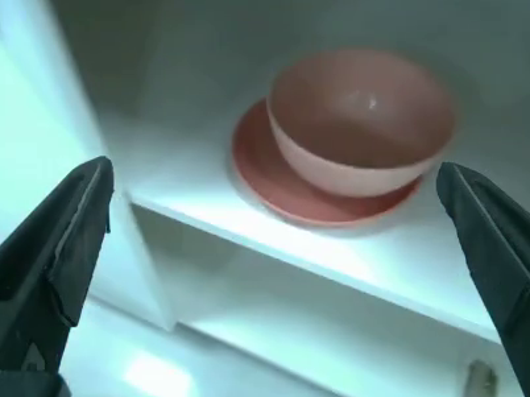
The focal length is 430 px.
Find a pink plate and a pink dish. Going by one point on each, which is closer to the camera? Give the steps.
Pink plate: pixel (310, 206), depth ≈ 34.1 cm
Pink dish: pixel (360, 110), depth ≈ 38.7 cm
Comparison: 34.1 < 38.7
Closer: pink plate
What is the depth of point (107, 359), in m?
0.672
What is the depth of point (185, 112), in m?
0.431
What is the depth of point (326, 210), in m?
0.338
